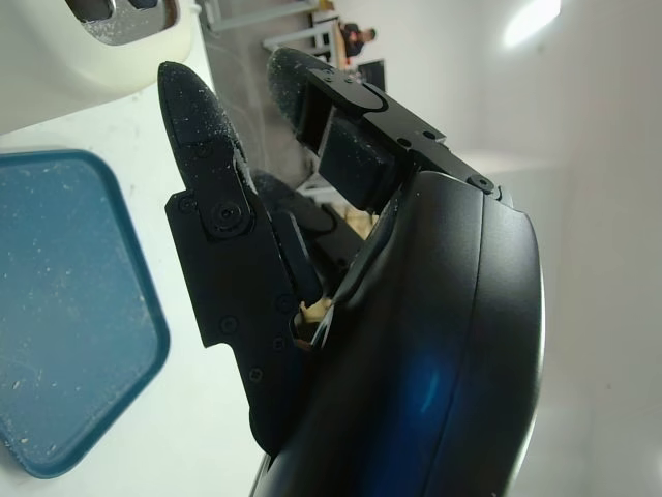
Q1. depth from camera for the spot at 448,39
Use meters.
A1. 3.4 m

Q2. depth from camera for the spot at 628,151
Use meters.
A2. 2.5 m

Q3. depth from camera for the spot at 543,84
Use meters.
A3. 3.2 m

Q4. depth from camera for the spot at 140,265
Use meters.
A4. 0.3 m

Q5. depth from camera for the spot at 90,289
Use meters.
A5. 0.3 m

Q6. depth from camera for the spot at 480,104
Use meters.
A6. 3.6 m

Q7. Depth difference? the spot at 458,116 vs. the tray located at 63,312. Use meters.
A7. 3.3 m

